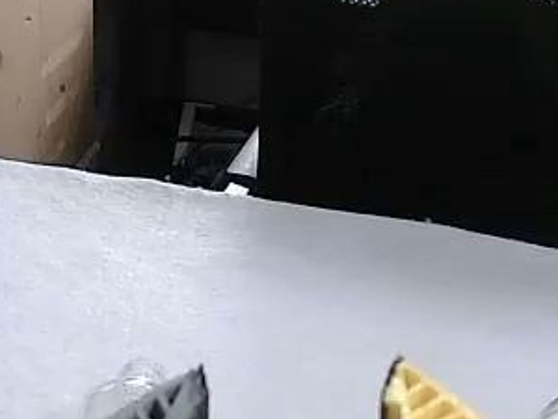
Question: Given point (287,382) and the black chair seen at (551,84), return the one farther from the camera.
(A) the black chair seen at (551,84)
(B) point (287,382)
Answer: A

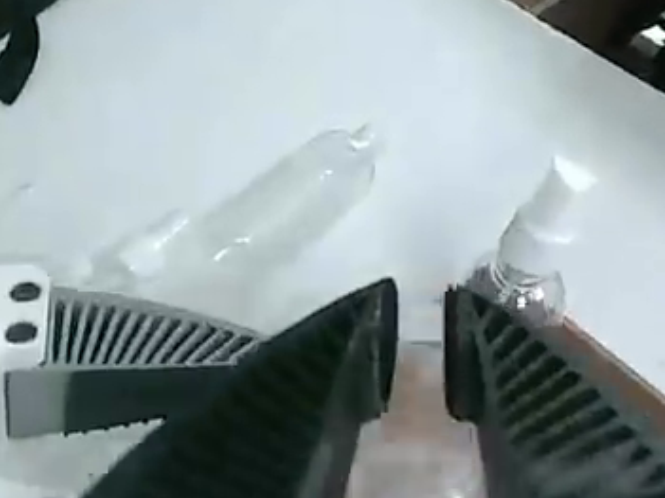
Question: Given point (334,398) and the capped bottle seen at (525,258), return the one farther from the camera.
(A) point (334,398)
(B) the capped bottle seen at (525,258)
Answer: B

